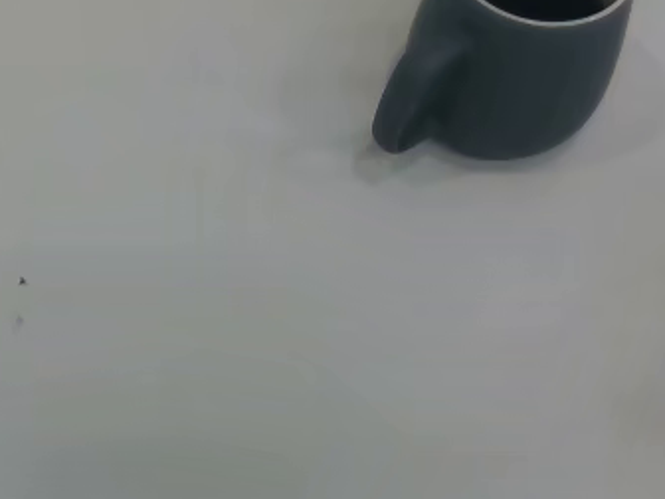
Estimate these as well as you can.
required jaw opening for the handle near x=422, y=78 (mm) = 23
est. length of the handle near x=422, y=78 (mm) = 57
